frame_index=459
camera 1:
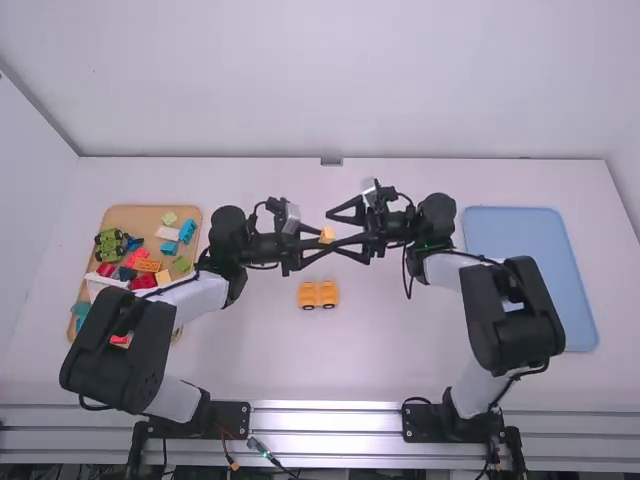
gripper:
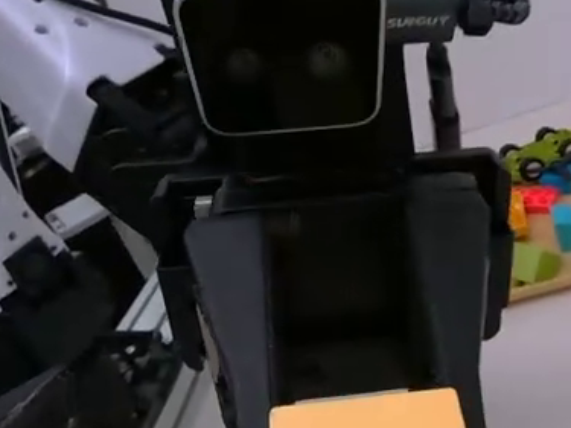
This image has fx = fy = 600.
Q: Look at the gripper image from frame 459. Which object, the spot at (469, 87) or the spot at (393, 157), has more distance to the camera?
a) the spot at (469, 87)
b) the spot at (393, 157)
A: a) the spot at (469, 87)
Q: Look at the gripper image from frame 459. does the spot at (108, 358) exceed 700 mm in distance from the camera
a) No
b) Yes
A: a) No
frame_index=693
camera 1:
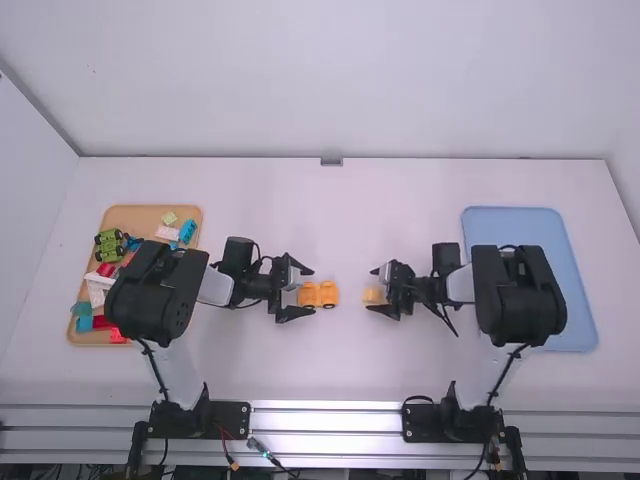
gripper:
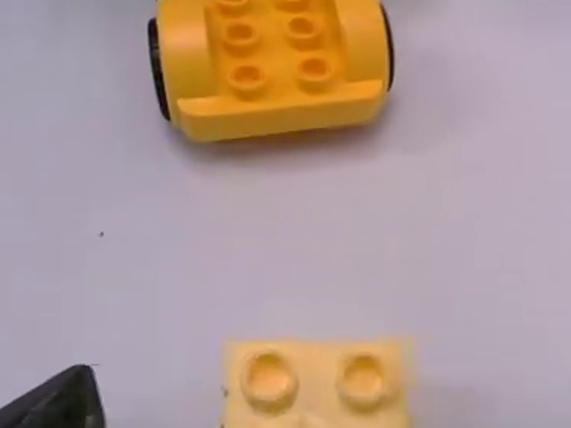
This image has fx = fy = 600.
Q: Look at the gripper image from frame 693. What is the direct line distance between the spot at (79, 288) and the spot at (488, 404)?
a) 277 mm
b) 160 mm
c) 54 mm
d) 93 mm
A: d) 93 mm
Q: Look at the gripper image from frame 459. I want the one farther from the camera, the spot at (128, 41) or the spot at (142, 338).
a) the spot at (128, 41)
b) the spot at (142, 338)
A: b) the spot at (142, 338)
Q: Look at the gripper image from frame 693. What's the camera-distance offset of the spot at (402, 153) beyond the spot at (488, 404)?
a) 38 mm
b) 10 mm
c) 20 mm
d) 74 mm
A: a) 38 mm
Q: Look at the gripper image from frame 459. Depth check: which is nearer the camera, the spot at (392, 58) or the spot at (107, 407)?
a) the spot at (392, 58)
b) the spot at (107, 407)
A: a) the spot at (392, 58)
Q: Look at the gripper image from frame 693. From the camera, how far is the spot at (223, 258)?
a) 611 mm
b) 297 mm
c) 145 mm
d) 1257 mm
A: c) 145 mm
